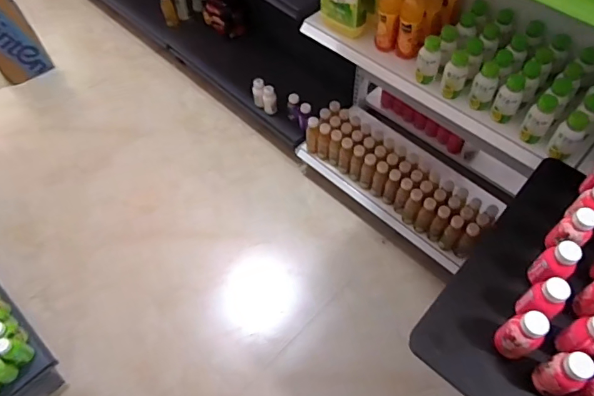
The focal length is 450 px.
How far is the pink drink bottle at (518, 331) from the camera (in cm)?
76.0
